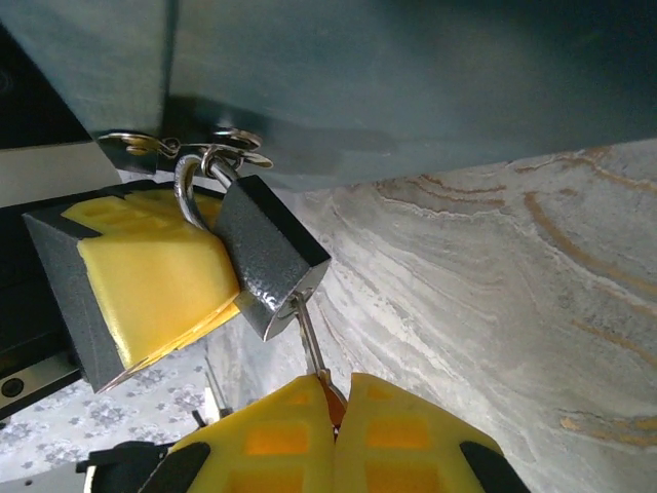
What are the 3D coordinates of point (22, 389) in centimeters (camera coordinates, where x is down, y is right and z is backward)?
(4.8, -10.3, -13.3)

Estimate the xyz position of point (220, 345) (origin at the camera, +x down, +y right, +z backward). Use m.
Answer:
(0.135, -0.151, -0.549)

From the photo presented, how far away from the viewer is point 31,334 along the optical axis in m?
0.131

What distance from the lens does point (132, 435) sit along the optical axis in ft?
2.210

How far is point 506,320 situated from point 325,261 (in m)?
0.049

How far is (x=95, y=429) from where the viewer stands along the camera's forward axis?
650mm

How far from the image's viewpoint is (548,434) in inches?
3.50

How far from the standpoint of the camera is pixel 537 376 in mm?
91

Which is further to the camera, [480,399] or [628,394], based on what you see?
[480,399]

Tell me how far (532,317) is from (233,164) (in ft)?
0.270

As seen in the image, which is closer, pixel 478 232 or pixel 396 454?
pixel 396 454

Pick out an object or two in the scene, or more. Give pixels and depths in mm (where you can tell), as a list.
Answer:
- small dark padlock (269,257): 91 mm
- key (308,330)

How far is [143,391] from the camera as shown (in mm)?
676

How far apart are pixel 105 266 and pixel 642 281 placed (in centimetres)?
11.3

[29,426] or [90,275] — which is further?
[29,426]

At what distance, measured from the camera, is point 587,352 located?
0.262 ft

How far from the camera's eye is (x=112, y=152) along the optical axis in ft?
0.347

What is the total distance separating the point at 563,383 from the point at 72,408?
29.65 inches
